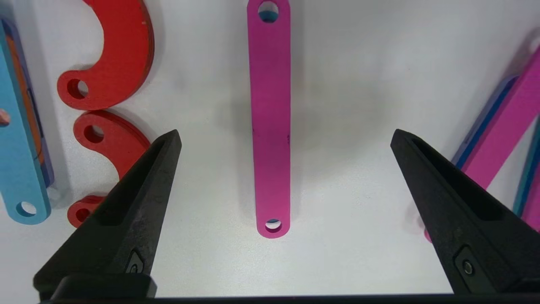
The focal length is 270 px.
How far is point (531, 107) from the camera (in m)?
0.14
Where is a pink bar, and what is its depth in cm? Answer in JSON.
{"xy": [268, 35], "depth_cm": 12.4}
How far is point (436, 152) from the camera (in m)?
0.10
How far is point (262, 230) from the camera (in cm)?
16.0
